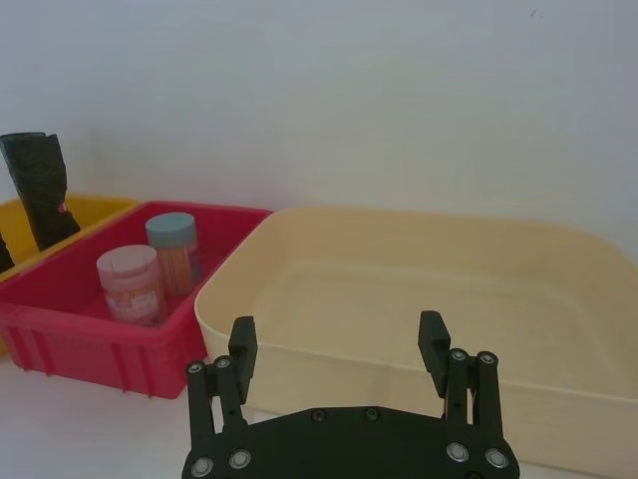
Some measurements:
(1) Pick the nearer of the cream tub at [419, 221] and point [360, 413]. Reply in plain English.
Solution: Closer: point [360, 413]
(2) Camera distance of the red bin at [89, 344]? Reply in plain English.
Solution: The camera is 28.4 cm from the red bin at [89, 344].
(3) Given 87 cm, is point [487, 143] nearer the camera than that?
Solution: yes
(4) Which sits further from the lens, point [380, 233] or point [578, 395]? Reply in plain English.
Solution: It would be point [380, 233].
